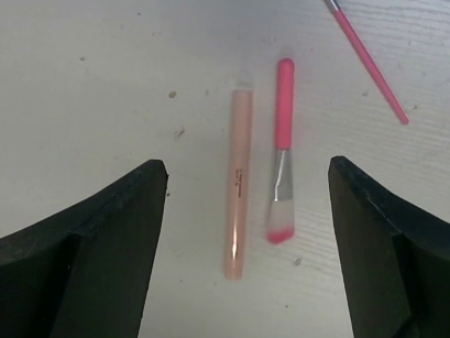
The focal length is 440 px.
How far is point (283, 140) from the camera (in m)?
0.288
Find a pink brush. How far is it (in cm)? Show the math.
Pixel: (280, 222)
Edge pixels: (281, 61), (281, 242)
Size in pixels = 242 - 61 = 181 px
True size: about 12.3 cm
Distance = focal length * true size / size in pixels = 440 * 12.3 / 181 = 29.9 cm
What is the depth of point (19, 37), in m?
0.310
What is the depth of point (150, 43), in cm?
29.7
